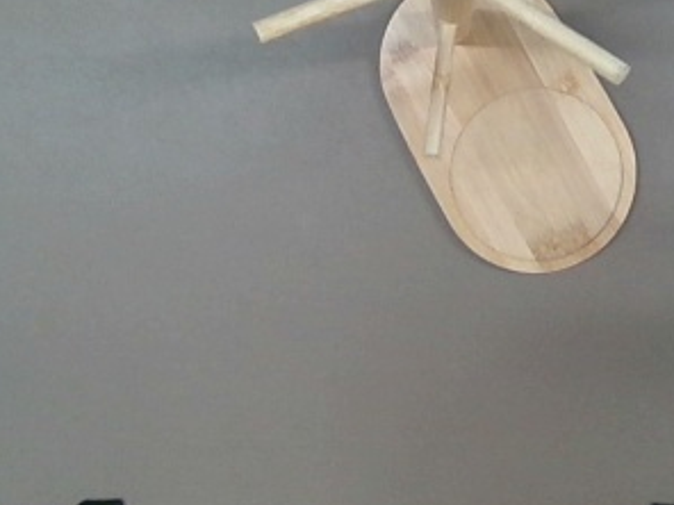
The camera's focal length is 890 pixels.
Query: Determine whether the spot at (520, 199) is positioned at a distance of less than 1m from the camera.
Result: Yes.
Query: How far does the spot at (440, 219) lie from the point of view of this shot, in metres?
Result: Somewhere near 0.619m.
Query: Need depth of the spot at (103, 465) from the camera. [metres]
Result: Maybe 0.669m.
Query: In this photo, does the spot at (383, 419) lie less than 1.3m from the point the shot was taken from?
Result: Yes.
